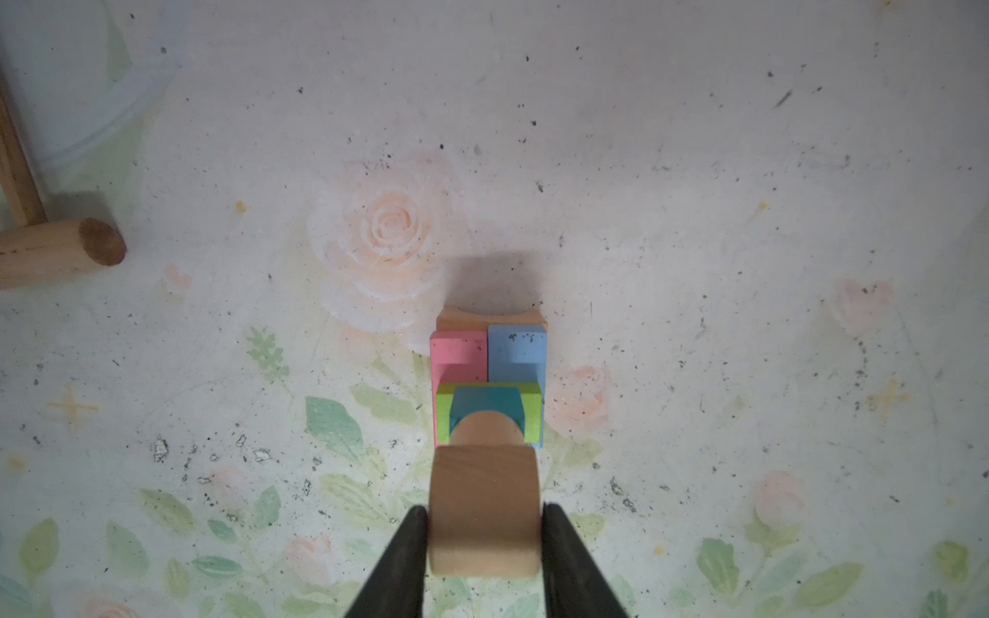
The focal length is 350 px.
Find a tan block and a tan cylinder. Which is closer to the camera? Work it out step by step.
Tan block: pixel (482, 477), depth ≈ 9.3 cm
Tan cylinder: pixel (484, 430), depth ≈ 11.6 cm
Comparison: 9.3 < 11.6
Answer: tan block
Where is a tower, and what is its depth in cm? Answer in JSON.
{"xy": [460, 358], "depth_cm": 17.2}
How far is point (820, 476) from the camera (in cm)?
23.6
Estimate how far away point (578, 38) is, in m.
0.178
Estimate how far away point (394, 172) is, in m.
0.194
